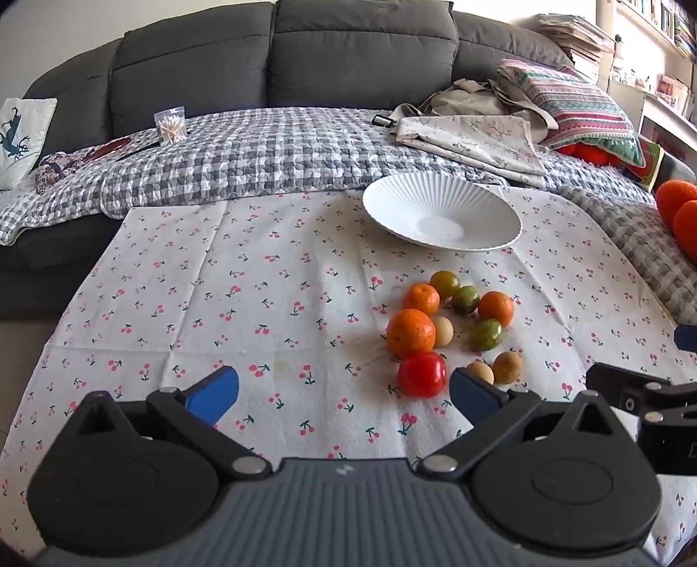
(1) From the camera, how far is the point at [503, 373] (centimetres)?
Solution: 24.3 centimetres.
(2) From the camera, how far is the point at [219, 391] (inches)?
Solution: 4.7 inches.
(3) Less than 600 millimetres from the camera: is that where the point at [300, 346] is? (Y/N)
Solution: Y.
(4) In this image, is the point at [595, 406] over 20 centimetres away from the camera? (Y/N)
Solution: N.
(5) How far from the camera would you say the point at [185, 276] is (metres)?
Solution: 0.355 metres.
